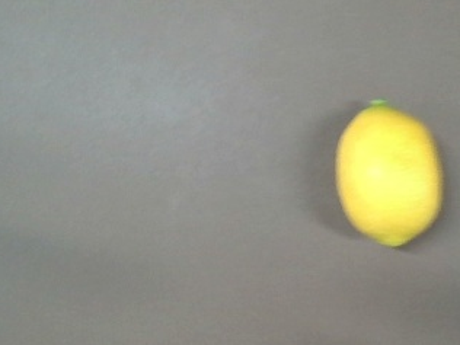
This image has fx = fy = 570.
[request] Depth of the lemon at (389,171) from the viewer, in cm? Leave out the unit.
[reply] 33.2
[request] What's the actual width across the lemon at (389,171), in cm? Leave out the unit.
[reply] 6.3
